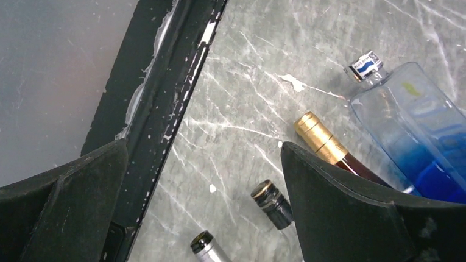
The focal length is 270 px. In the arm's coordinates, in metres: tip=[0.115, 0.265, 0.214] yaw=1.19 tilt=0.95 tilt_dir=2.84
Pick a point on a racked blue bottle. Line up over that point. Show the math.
Racked blue bottle: pixel (411, 118)
Going straight down, the gripper lands at: (227, 140)
Offset right in the picture ≈ 0.187 m
Offset up in the picture ≈ 0.022 m
Picture right, in the arm's axes = (cos(yaw), sin(yaw)) = (cos(1.19), sin(1.19)) = (0.372, 0.928)
Picture up, in the arm's axes = (-sin(yaw), cos(yaw)) = (-0.928, 0.372)
Move = offset right · picture right + offset up · picture up = 0.187 · (0.372, 0.928) + 0.022 · (-0.928, 0.372) = (0.049, 0.182) m
New position = tip + move = (0.115, 0.265) + (0.049, 0.182) = (0.164, 0.447) m
Length of the move = √(0.049² + 0.182²) = 0.188 m
Lined up to begin with (within 0.02 m)? 0.188 ≥ 0.02, so no
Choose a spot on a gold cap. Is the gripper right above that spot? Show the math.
Gold cap: pixel (312, 131)
Going straight down, the gripper lands at: (227, 140)
Offset right in the picture ≈ 0.100 m
Offset up in the picture ≈ 0.011 m
Picture right, in the arm's axes = (cos(yaw), sin(yaw)) = (cos(1.19), sin(1.19)) = (0.372, 0.928)
Picture up, in the arm's axes = (-sin(yaw), cos(yaw)) = (-0.928, 0.372)
Move = offset right · picture right + offset up · picture up = 0.100 · (0.372, 0.928) + 0.011 · (-0.928, 0.372) = (0.027, 0.097) m
New position = tip + move = (0.115, 0.265) + (0.027, 0.097) = (0.142, 0.362) m
Length of the move = √(0.027² + 0.097²) = 0.101 m
Lined up (within 0.02 m)? 0.101 ≥ 0.02, so no
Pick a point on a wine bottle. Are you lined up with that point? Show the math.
Wine bottle: pixel (330, 150)
Going straight down, the gripper lands at: (227, 140)
Offset right in the picture ≈ 0.118 m
Offset up in the picture ≈ -0.011 m
Picture right, in the arm's axes = (cos(yaw), sin(yaw)) = (cos(1.19), sin(1.19)) = (0.372, 0.928)
Picture up, in the arm's axes = (-sin(yaw), cos(yaw)) = (-0.928, 0.372)
Move = offset right · picture right + offset up · picture up = 0.118 · (0.372, 0.928) + (-0.011) · (-0.928, 0.372) = (0.054, 0.105) m
New position = tip + move = (0.115, 0.265) + (0.054, 0.105) = (0.169, 0.370) m
Length of the move = √(0.054² + 0.105²) = 0.118 m
Lined up (within 0.02 m)? 0.118 ≥ 0.02, so no
